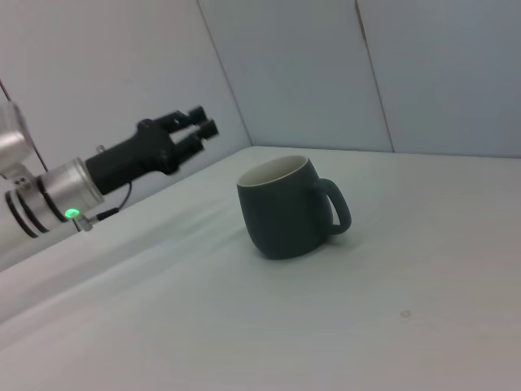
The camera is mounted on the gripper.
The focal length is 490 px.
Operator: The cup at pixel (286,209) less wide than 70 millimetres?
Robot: nope
